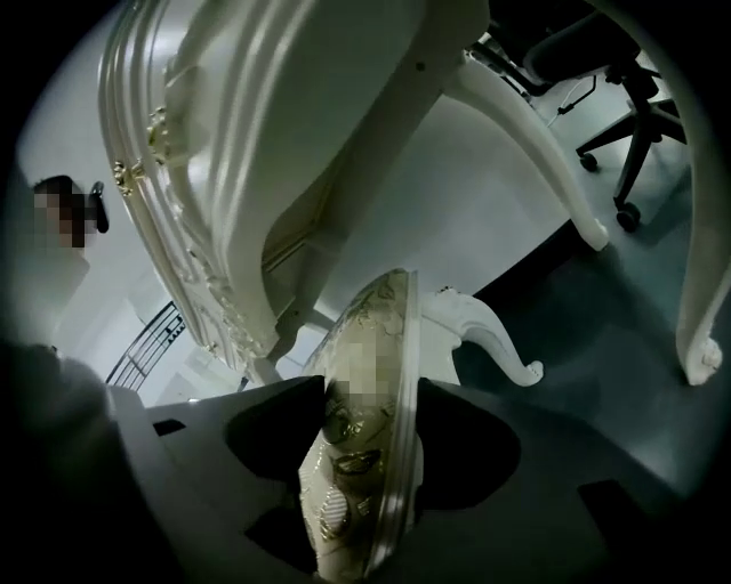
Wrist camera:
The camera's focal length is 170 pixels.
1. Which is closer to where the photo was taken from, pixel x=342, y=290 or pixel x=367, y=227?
Pixel x=367, y=227.
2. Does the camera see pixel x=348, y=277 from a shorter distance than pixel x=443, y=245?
No.
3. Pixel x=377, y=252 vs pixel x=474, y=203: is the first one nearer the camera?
No.
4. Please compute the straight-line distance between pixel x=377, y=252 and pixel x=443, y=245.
21 centimetres.
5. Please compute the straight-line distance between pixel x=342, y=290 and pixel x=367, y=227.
30 centimetres.
